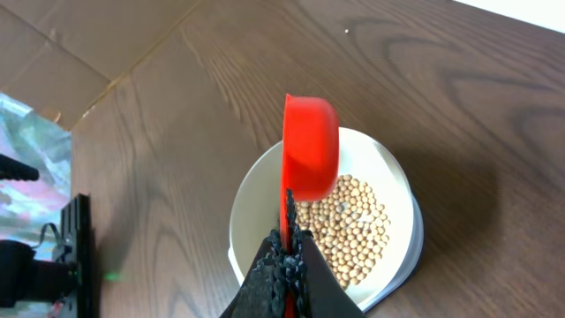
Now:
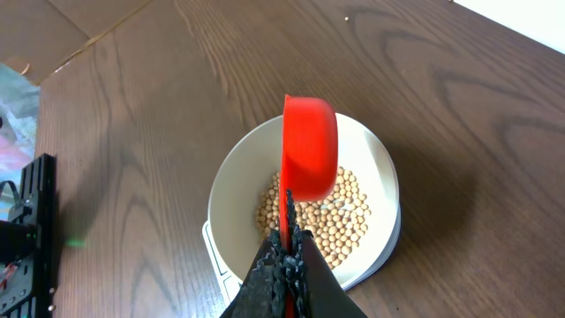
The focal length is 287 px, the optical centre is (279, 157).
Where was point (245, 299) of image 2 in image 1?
on the gripper
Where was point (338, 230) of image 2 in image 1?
[359, 243]
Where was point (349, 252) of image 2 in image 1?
[372, 264]
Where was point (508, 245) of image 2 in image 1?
[541, 243]
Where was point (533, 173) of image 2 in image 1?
[559, 164]
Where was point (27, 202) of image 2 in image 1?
[67, 241]
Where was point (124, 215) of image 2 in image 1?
[155, 246]
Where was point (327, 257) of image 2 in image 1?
[350, 271]
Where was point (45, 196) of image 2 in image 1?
[82, 234]
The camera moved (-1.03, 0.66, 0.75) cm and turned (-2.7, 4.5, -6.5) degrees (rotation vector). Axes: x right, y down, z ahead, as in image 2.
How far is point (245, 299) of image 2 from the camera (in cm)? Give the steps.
Same point in image 1: it moves with the camera, so can't triangulate
Depth ≈ 6.3 cm
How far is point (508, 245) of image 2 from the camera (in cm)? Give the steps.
Same point in image 1: (541, 243)
Lens distortion: small
With the camera's turn undone = (541, 243) rotated by (2.7, -4.5, 6.5) degrees = (490, 249)
Shift in x = 490 - 508 = -18 px
Pixels from centre = 490 - 279 = 211 px
Depth = (focal length · move right - pixels from centre · move ahead) / shift = (287 · (-1.03) - 211 · 0.75) / (-18) = (-295.61 - 158.25) / (-18) = -453.86 / (-18) = 25.2 cm
